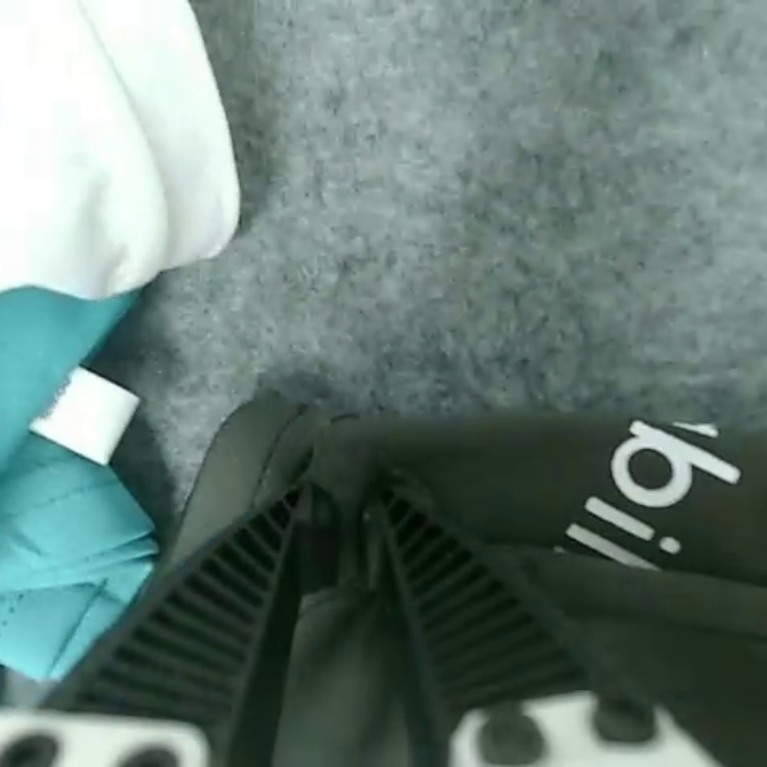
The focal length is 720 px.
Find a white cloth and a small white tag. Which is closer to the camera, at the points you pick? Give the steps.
White cloth: at (53, 151), depth ≈ 10.6 cm
Small white tag: at (88, 414), depth ≈ 12.6 cm
Comparison: 10.6 < 12.6
Closer: white cloth
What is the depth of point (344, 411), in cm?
14.5
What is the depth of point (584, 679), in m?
0.082
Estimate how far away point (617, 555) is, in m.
0.128
